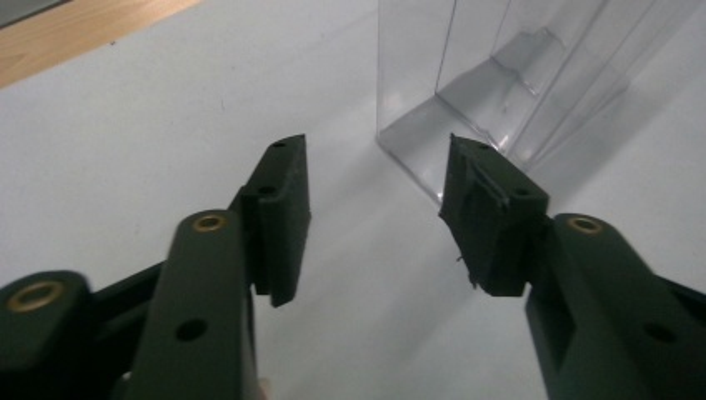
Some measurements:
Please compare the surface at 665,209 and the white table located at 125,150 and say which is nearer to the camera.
the surface at 665,209
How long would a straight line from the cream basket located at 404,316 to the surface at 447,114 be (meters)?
I can't answer that: there isn't a cream basket in the photo.
